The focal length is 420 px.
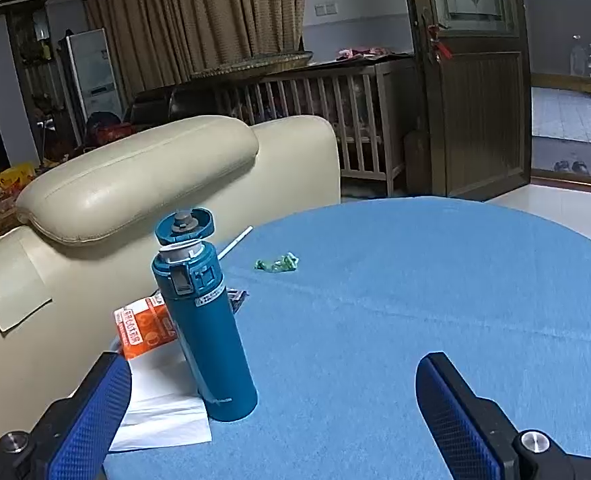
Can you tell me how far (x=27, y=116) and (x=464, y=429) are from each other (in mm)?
4568

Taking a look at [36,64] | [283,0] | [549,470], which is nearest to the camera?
[549,470]

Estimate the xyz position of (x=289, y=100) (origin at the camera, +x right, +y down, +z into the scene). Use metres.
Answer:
(-0.028, -0.858, 2.457)

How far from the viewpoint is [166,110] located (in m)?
3.523

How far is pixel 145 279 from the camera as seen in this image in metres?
0.735

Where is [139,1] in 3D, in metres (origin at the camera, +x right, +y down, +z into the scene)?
(-1.498, -2.376, 3.391)

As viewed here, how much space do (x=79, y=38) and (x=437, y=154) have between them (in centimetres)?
376.4

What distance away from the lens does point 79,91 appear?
369.3 cm

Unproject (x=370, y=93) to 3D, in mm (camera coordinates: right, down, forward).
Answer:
(421, -808, 2166)

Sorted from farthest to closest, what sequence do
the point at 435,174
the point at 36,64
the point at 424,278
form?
the point at 36,64, the point at 435,174, the point at 424,278

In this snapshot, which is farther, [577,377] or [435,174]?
[435,174]

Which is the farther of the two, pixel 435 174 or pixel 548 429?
pixel 435 174

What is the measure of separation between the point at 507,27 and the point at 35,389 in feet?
8.773

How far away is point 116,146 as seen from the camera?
719 mm

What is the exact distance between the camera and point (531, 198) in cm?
230.1

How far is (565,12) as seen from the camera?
2.022m

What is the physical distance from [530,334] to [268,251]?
50.6 cm

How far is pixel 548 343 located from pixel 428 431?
0.701 feet

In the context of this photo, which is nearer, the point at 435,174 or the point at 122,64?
the point at 435,174

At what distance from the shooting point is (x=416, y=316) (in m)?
0.570

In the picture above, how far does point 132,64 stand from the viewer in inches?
150.00

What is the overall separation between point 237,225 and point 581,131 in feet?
9.010

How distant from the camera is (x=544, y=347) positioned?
45.3cm
